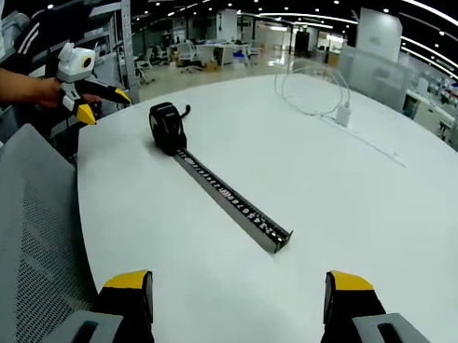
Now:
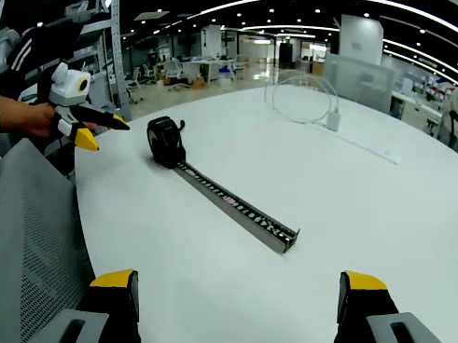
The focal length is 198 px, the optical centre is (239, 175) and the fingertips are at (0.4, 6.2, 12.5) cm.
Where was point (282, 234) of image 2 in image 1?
[275, 234]
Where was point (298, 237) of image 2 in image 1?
[291, 238]
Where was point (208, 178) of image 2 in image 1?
[206, 168]
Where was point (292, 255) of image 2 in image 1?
[284, 256]
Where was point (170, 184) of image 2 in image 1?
[168, 171]
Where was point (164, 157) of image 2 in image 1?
[164, 144]
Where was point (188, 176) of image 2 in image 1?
[187, 165]
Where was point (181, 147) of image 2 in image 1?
[182, 134]
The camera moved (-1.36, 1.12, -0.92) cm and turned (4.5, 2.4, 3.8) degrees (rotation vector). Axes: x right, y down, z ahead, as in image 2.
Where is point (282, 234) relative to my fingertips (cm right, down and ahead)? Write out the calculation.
Match in image 1: (275, 234)
Lens distortion: too large to triangulate
Estimated depth ≈ 21.1 cm
Right of the camera ≈ 4.8 cm
Down from the camera ≈ 6.6 cm
From the fingertips = (right, down, depth) − fingertips = (4.8, 6.6, 21.1) − (0.4, 6.2, 12.5) = (4.4, 0.4, 8.6) cm
Between the fingers? no
